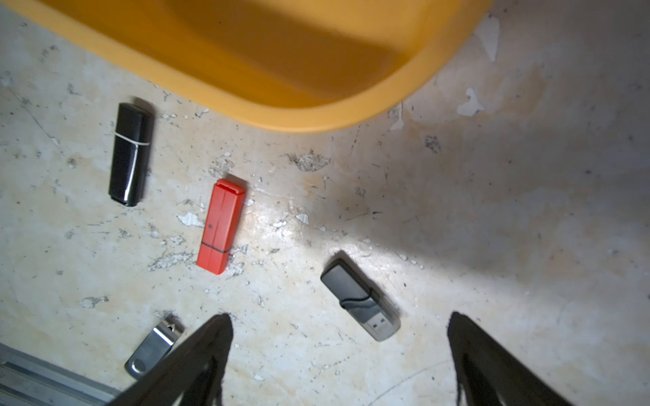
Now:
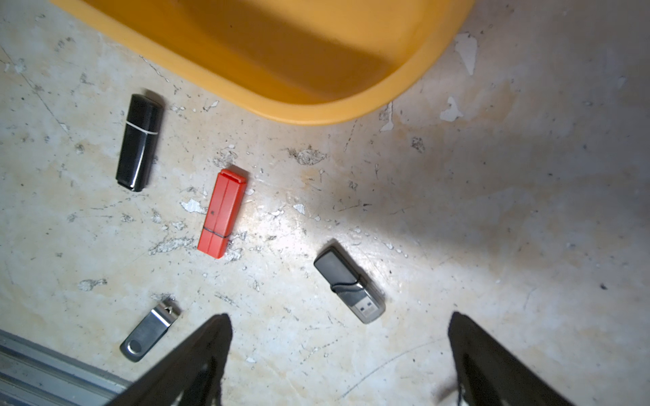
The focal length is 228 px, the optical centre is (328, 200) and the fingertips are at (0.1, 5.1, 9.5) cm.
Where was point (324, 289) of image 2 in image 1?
[333, 304]
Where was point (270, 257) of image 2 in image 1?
[274, 272]
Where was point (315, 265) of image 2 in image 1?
[322, 280]
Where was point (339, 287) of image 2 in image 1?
[349, 303]
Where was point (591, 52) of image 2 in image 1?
[639, 25]
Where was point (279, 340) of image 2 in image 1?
[287, 358]
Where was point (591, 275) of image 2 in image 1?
[638, 285]
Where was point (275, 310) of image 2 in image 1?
[281, 326]
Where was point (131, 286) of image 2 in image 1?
[133, 303]
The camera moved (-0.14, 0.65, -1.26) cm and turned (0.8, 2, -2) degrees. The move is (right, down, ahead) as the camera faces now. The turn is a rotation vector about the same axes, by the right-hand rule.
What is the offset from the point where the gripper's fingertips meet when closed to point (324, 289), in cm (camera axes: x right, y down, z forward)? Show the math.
In image 1: (333, 304)
Lens distortion: small
With the camera's turn undone = (333, 304) rotated by (-0.8, -2, 2) degrees = (321, 308)
Shift in y = 308 - 289 = 19 px
Pixels from centre = 308 - 200 = 108 px
Depth = (focal length * move down - pixels from centre * move ahead) / shift = (228 * 0.65 - 108 * (-1.26)) / 19 = (148.2 - (-136.08)) / 19 = 284.28 / 19 = 15.0 cm
Right of the camera ≈ -0.3 cm
Down from the camera ≈ 5.4 cm
From the fingertips = (right, down, depth) - fingertips = (-0.3, 5.4, 15.0) - (0.1, 5.1, 9.5) = (-0.4, 0.3, 5.5) cm
Is that point where the fingertips would close? no
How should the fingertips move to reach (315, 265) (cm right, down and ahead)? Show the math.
In image 1: (322, 280)
Lens distortion: small
With the camera's turn undone = (322, 280) rotated by (-0.8, -2, 2) degrees = (311, 283)
Shift in y = 283 - 265 = 18 px
Pixels from centre = 283 - 200 = 83 px
Depth = (focal length * move down - pixels from centre * move ahead) / shift = (228 * 0.65 - 83 * (-1.26)) / 18 = (148.2 - (-104.58)) / 18 = 252.78 / 18 = 14.0 cm
Right of the camera ≈ -0.8 cm
Down from the camera ≈ 3.8 cm
From the fingertips = (right, down, depth) - fingertips = (-0.8, 3.8, 14.0) - (0.1, 5.1, 9.5) = (-0.9, -1.3, 4.5) cm
Is that point where the fingertips would close? no
